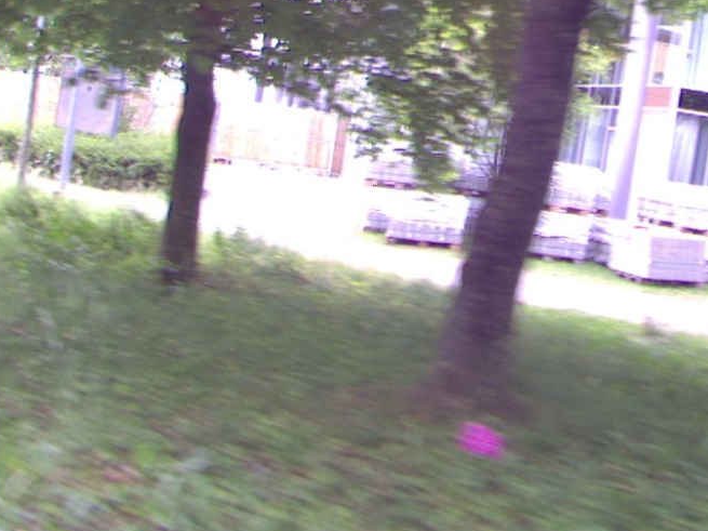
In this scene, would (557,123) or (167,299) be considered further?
(167,299)

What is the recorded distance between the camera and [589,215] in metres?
17.5

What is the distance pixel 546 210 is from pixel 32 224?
5.96 meters

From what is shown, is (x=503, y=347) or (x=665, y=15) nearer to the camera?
(x=503, y=347)

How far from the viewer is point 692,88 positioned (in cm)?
2164

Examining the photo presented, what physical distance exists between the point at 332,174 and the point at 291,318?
31.1m

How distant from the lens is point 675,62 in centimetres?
2212

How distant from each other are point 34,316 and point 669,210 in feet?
43.8

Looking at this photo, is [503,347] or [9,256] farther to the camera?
[9,256]

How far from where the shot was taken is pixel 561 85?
5319 millimetres

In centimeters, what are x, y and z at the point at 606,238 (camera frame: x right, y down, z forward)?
(425, -41, 1769)

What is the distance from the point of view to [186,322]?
7.63 metres

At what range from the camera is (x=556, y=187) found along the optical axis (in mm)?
5424

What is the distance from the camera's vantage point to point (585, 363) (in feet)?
25.5

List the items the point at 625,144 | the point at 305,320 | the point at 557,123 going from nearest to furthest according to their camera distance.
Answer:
the point at 557,123 → the point at 305,320 → the point at 625,144

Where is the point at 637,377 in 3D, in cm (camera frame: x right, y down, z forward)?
(201, 79, 749)

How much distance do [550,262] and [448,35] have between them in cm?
695

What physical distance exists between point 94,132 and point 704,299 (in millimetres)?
12788

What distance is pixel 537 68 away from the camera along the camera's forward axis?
17.5ft

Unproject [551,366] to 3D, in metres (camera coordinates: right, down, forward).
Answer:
(1.43, 0.71, 7.70)

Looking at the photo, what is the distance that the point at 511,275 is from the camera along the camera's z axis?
5.35 meters

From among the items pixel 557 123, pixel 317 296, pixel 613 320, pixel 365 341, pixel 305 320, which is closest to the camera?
pixel 557 123

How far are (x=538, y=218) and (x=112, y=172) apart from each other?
17179 millimetres
